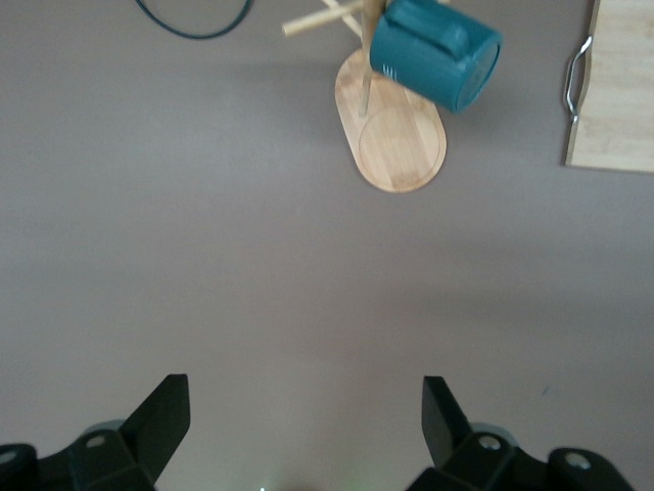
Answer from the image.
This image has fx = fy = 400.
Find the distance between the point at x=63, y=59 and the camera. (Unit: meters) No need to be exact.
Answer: 0.62 m.
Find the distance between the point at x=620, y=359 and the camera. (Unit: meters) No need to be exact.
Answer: 0.63 m.
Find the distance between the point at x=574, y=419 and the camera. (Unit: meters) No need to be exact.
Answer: 0.65 m.
